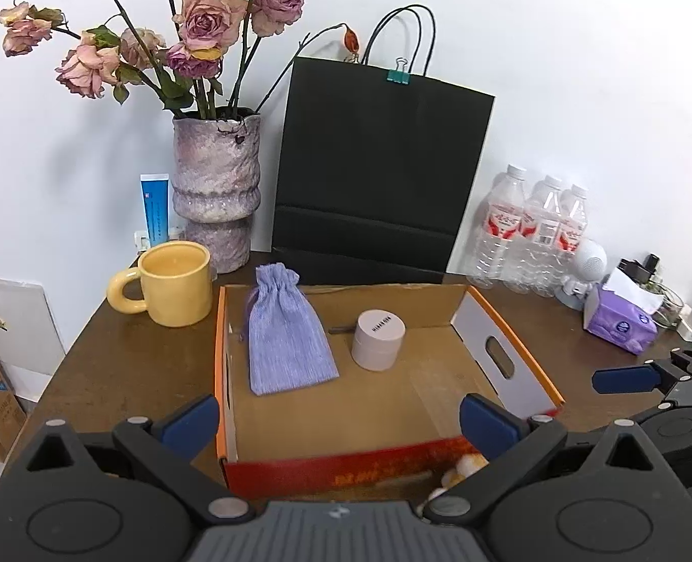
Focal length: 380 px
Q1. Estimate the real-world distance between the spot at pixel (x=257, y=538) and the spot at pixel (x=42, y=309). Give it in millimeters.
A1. 1005 millimeters

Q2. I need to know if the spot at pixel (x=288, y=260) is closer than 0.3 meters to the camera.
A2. no

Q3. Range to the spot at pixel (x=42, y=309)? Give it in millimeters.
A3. 723 millimeters

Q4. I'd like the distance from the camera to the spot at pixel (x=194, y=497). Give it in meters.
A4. 0.058 meters

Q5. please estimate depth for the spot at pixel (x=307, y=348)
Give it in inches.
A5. 15.8 inches

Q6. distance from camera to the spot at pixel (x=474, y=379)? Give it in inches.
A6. 17.6 inches

